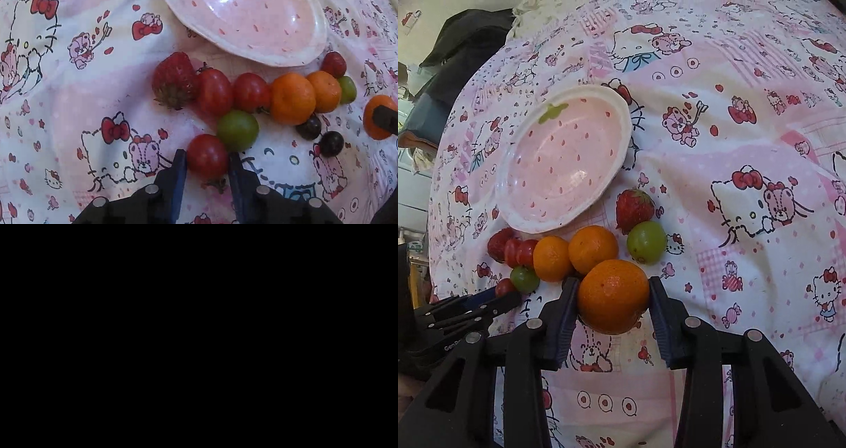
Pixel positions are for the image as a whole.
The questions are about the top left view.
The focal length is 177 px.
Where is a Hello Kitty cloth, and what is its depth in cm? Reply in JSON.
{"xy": [62, 99], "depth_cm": 9.9}
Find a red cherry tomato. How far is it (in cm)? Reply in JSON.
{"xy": [207, 156], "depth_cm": 10.6}
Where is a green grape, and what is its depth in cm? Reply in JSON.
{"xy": [238, 130], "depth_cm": 12.1}
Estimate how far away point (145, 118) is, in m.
0.123
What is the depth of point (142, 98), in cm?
12.4
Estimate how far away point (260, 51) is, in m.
0.146
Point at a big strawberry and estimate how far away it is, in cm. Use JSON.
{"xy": [174, 79], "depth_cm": 11.2}
